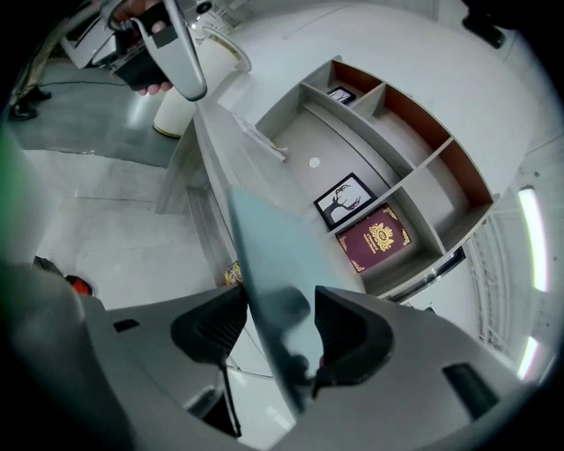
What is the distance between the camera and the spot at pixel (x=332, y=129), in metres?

Around 0.506 m

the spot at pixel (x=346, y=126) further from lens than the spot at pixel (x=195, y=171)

Nope

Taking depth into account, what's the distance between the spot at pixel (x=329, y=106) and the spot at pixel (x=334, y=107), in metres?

Around 0.040 m

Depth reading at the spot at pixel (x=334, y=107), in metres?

Around 0.418 m

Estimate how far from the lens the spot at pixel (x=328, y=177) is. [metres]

Around 0.530 m

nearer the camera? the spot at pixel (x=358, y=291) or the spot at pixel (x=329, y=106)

The spot at pixel (x=358, y=291)

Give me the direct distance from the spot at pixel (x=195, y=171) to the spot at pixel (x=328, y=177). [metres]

Around 0.639 m

